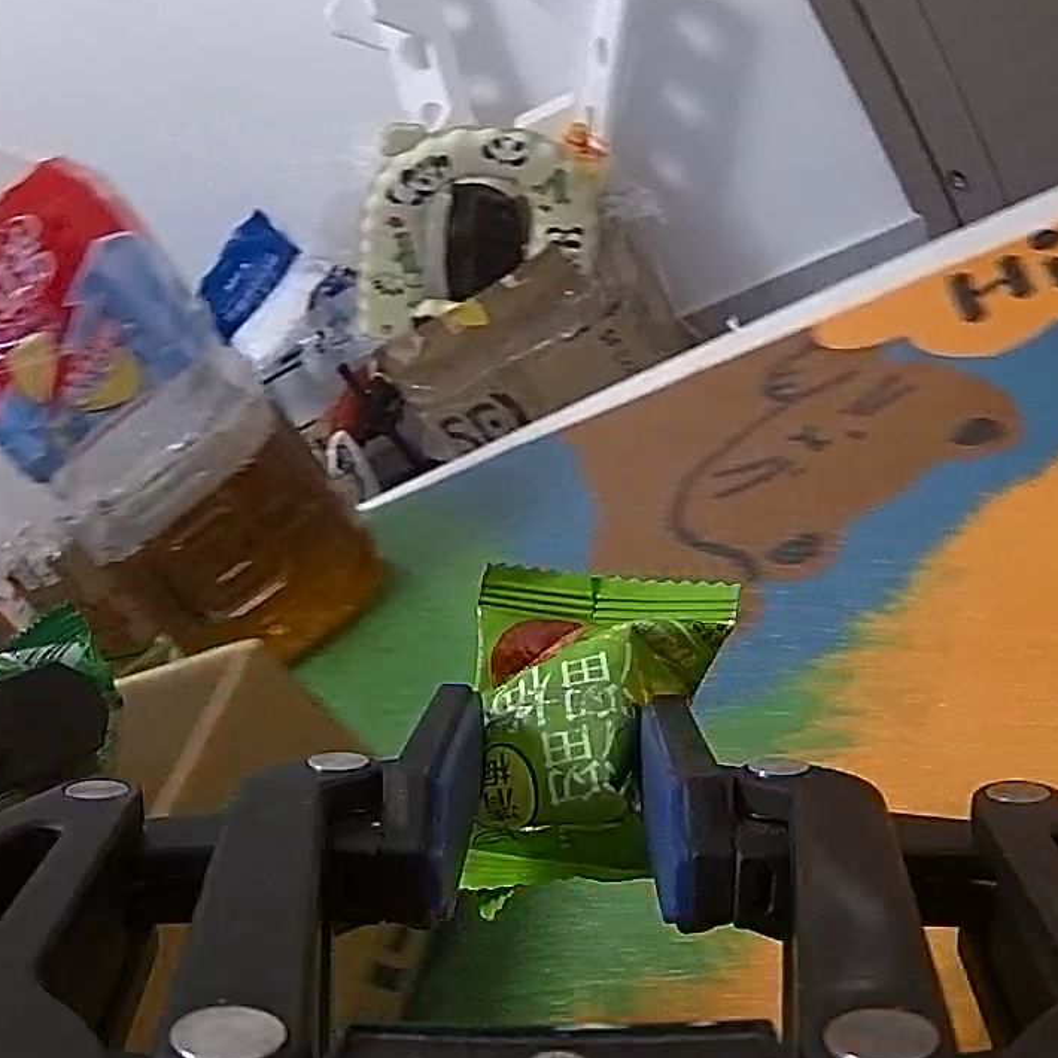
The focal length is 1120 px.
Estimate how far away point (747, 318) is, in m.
1.984
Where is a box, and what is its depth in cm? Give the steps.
Location: (555, 331)
Opposite edges: (410, 402), (655, 279)
Size in the image = sqrt((655 - 410)**2 + (402 - 279)**2) = 274 px
Actual size ~ 44.2 cm
Distance = focal length * actual size / size in the image = 1120 * 44.2 / 274 = 180.7 cm
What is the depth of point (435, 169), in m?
1.552
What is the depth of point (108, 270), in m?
0.406
